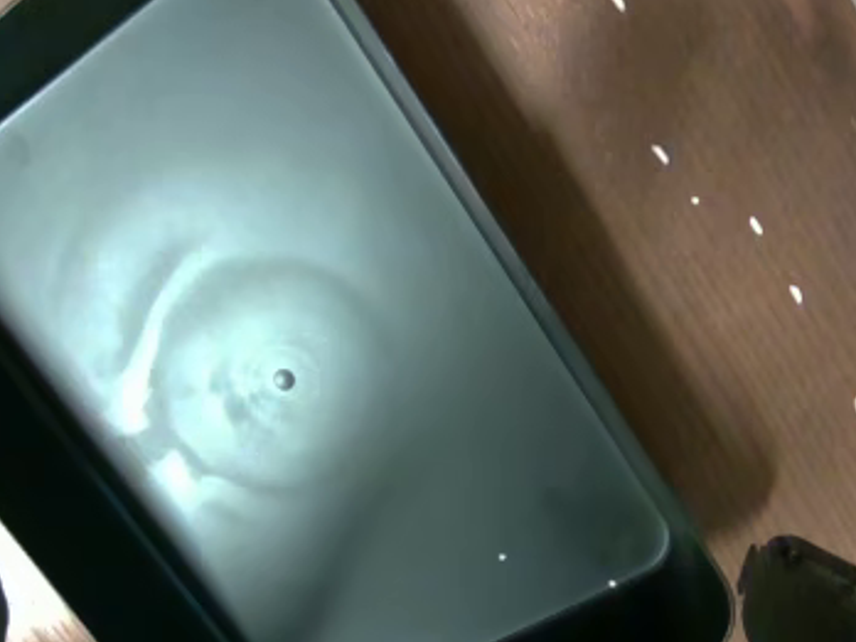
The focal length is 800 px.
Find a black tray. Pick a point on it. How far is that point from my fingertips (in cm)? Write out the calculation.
Where the fingertips would meet: at (357, 584), depth ≈ 9.5 cm
Black tray: at (461, 584), depth ≈ 28.6 cm
Forward = object depth - fingertip depth = 28.6 - 9.5 = 19.1 cm
Right of the fingertips ≈ 3.5 cm
Down from the fingertips ≈ 6.7 cm
Total distance = √(forward² + right² + down²) = √(19.1² + 3.5² + 6.7²) = 20.5 cm
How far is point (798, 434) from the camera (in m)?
0.26
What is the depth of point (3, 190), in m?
0.27
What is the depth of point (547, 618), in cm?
28.4
